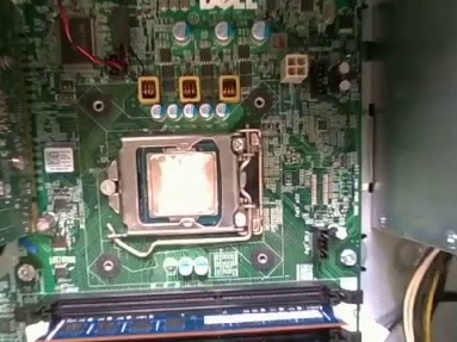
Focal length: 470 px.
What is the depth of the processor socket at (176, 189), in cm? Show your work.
Real span ≈ 7.4 cm
Edge pixels: (104, 194), (260, 184)
Apparent span = √((260 - 104)² + (194 - 184)²) = 156 px
Distance from the camera = focal length · real span / apparent span = 470 · 7.4 / 156 = 22.3 cm
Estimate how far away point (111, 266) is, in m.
0.23
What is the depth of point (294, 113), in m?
0.22
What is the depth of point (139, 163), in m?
0.22
